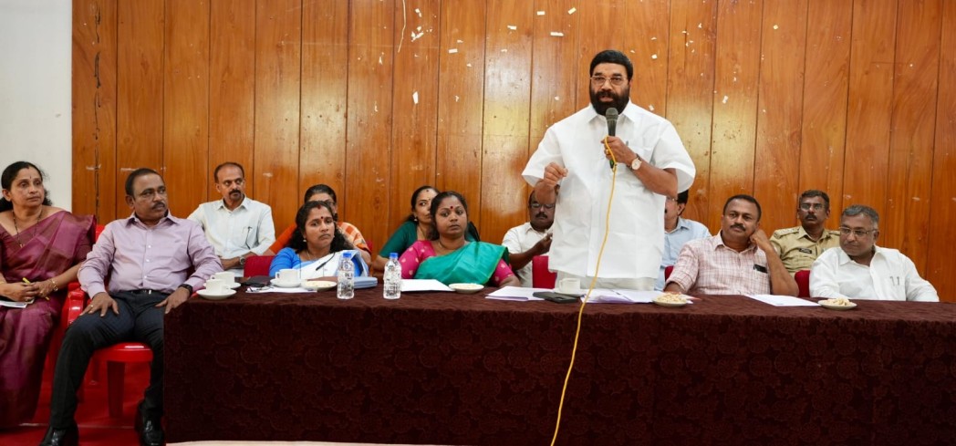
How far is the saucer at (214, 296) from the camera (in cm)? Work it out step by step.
Edge pixels: (196, 293), (237, 293)
Real size: about 12.4 cm
Size in the image = 237 - 196 = 41 px
Focal length: about 680 px
Depth = focal length * real size / size in the image = 680 * 12.4 / 41 = 205.7 cm
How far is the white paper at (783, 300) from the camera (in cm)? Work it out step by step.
Edge pixels: (754, 299), (817, 303)
Real size: about 21.5 cm
Size in the image = sqrt((817 - 754)^2 + (303 - 299)^2) = 63 px
Depth = focal length * real size / size in the image = 680 * 21.5 / 63 = 232.1 cm
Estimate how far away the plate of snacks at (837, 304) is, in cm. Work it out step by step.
Edge pixels: (818, 303), (856, 303)
Real size: about 12.3 cm
Size in the image = 856 - 818 = 38 px
Depth = focal length * real size / size in the image = 680 * 12.3 / 38 = 220.1 cm
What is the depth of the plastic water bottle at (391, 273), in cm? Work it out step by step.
Edge pixels: (393, 252), (391, 299)
Real size: about 15.4 cm
Size in the image = sqrt((393 - 391)^2 + (299 - 252)^2) = 47 px
Depth = focal length * real size / size in the image = 680 * 15.4 / 47 = 222.8 cm
